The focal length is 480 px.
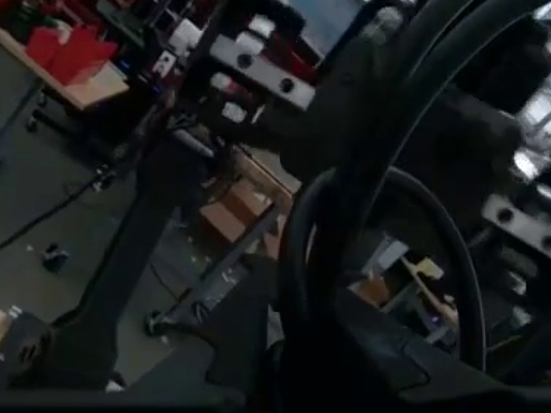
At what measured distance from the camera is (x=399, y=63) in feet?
0.282

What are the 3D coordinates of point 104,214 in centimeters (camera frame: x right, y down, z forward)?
(-107.7, 5.1, 293.0)

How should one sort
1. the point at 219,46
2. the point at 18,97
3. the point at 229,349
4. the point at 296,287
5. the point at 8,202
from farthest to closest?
the point at 8,202
the point at 18,97
the point at 219,46
the point at 296,287
the point at 229,349

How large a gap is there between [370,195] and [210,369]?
4.5cm

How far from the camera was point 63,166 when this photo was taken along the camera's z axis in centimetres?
299.6

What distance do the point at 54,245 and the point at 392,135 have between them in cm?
241.2

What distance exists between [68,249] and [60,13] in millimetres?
1160

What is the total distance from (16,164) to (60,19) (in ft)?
3.722

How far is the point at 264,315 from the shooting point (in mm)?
82

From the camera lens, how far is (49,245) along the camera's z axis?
7.515 feet

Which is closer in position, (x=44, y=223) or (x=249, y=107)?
(x=249, y=107)

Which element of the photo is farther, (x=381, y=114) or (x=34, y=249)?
(x=34, y=249)

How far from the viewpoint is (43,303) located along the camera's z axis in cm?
196.3

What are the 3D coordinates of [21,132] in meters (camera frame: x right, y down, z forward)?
(-1.611, -0.469, 2.912)

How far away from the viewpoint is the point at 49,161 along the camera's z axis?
9.504 feet

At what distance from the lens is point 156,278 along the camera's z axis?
9.092ft

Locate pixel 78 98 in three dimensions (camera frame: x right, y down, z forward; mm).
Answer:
(-745, -407, 1755)

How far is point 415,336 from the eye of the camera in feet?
0.246

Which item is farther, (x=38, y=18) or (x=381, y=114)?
(x=38, y=18)

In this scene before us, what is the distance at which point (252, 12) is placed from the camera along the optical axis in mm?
202

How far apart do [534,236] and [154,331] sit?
242.6 cm

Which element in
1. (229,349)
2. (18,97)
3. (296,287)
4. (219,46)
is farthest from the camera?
(18,97)
